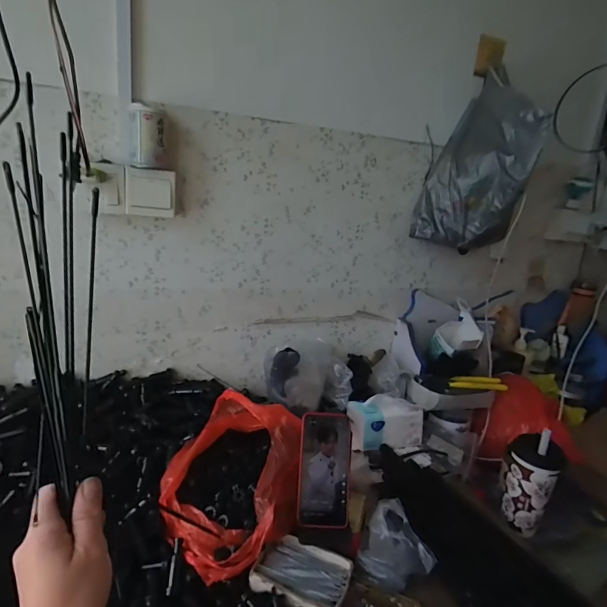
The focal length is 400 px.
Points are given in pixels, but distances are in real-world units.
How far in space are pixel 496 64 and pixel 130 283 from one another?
36.30 inches

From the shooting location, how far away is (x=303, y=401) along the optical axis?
87.5cm

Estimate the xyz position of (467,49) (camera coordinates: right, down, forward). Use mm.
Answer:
(388, -601, 950)

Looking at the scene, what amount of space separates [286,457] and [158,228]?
0.50 meters

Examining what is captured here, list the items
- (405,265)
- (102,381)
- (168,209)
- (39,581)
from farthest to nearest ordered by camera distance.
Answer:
(405,265), (102,381), (168,209), (39,581)

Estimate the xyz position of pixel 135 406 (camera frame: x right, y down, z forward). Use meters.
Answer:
(-0.335, 0.206, 0.801)

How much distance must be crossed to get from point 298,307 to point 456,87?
662 millimetres

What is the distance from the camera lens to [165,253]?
822 millimetres

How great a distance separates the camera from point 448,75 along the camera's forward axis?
1006mm

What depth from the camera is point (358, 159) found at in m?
0.90

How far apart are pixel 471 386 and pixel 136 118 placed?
34.34 inches

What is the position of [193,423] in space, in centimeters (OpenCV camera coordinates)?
(-20.2, 22.0, 73.5)

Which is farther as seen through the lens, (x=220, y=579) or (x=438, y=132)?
(x=438, y=132)

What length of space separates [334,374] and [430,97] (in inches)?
30.48

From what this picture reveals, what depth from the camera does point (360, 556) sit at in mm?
590

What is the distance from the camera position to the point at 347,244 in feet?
3.12

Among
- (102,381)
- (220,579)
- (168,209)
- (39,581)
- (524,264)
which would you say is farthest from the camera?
(524,264)

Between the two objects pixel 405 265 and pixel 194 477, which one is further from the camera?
pixel 405 265

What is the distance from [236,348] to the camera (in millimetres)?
929

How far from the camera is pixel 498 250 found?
3.427ft

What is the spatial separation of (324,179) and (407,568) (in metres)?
0.73

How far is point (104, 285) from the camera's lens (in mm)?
797

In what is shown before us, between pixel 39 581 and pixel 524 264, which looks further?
pixel 524 264
